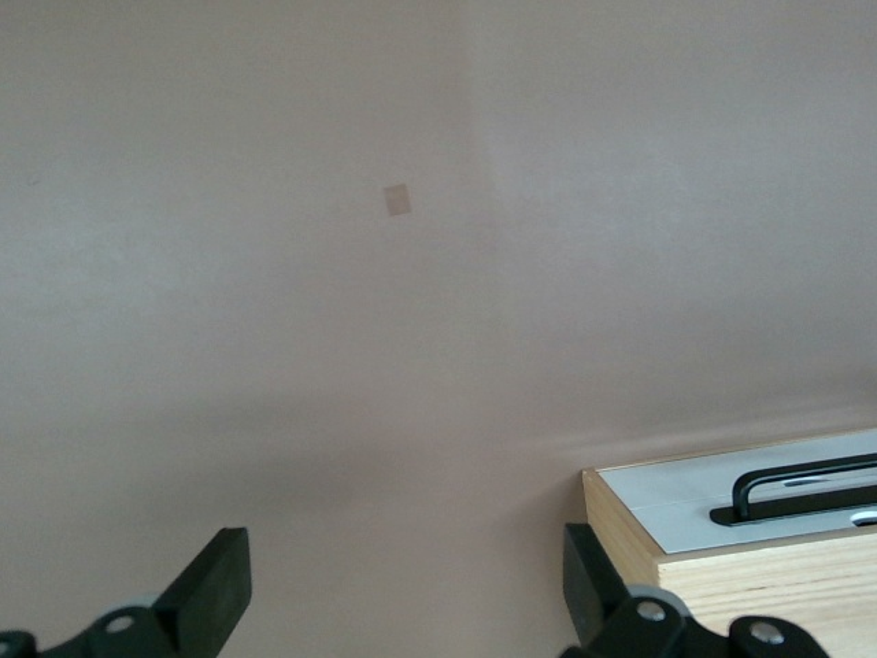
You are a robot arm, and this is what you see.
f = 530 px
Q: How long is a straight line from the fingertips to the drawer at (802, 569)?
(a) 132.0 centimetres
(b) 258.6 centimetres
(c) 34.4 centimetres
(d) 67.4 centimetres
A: c
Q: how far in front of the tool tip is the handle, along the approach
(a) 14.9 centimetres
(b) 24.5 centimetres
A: b
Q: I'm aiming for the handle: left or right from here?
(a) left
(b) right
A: b
